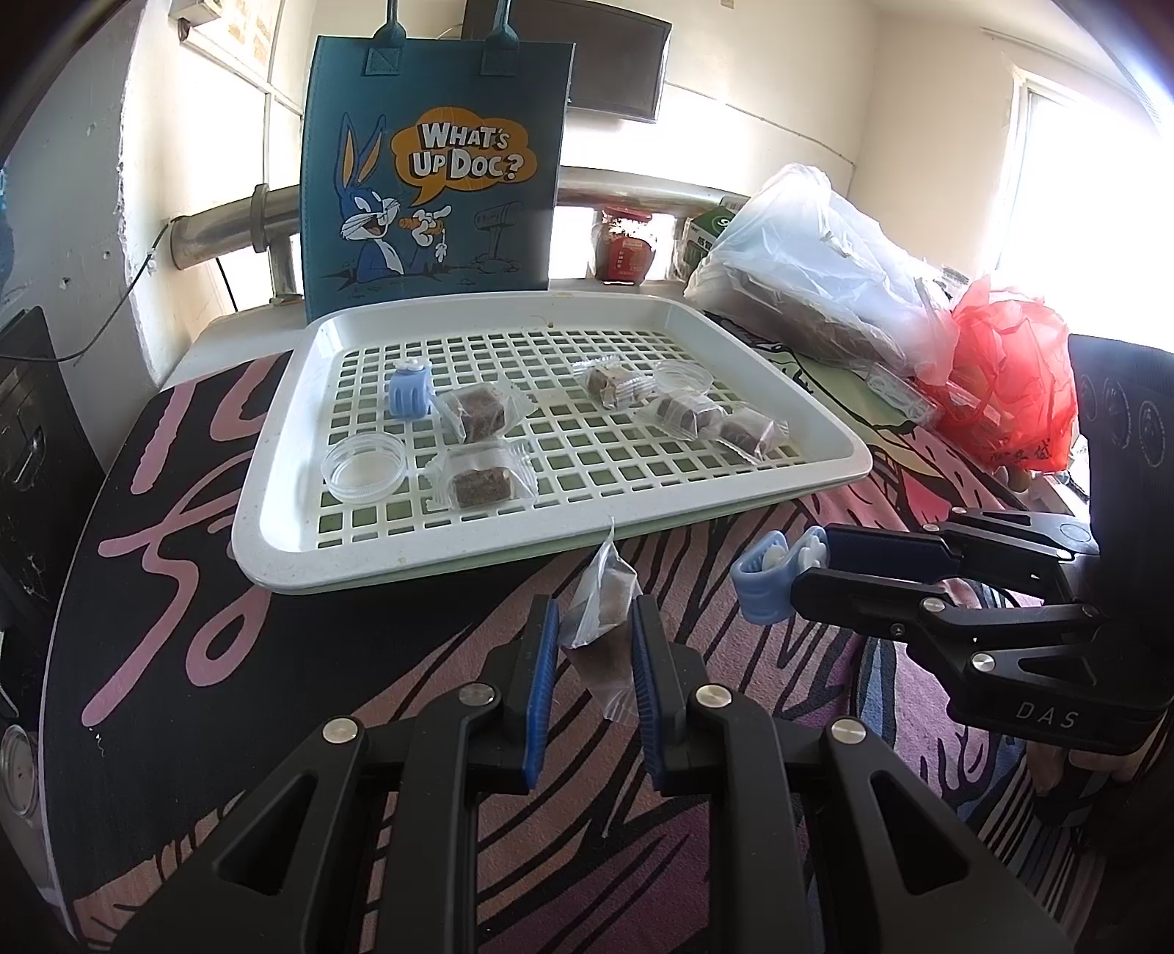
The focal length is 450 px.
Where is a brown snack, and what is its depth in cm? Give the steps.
Pixel: (475, 488)
Edge pixels: (451, 490), (512, 484)
Span in pixels = sqrt((512 - 451)^2 + (490 - 484)^2) = 61 px
True span ≈ 2.5 cm
Distance from the camera = focal length * true span / span in pixels = 450 * 2.5 / 61 = 18.4 cm
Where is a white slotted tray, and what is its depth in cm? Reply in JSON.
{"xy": [605, 468], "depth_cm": 22.0}
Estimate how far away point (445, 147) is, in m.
0.32
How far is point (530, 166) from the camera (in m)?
0.36
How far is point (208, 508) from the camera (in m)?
0.17
